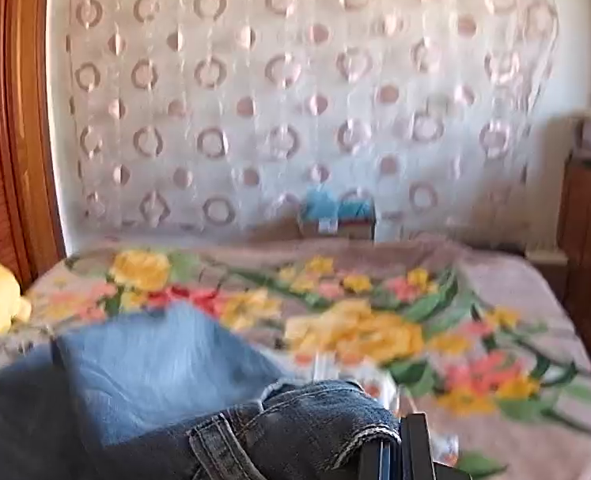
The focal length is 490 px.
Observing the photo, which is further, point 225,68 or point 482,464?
point 225,68

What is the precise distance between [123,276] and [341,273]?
65.5 centimetres

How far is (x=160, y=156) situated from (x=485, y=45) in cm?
155.2

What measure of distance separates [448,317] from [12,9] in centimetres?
157.7

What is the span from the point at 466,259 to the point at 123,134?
169.6cm

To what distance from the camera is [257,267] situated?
58.49 inches

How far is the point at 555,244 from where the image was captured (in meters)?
2.122

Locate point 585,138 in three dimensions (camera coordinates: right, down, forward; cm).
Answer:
(119.2, -46.6, 180.8)

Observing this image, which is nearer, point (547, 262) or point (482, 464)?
point (482, 464)

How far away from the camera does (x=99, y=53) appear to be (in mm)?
2150

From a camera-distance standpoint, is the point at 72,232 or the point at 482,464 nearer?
the point at 482,464

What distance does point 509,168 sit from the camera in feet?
6.834

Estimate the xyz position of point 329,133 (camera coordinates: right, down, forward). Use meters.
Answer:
(0.140, -0.475, 2.177)

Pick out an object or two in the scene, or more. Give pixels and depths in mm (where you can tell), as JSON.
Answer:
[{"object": "pants", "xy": [81, 438]}, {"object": "floral blanket", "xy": [381, 335], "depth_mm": 1113}]

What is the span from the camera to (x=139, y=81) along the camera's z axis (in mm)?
2187

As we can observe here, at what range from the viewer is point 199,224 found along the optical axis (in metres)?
2.395

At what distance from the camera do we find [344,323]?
1173 millimetres

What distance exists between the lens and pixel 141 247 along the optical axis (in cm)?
165.4
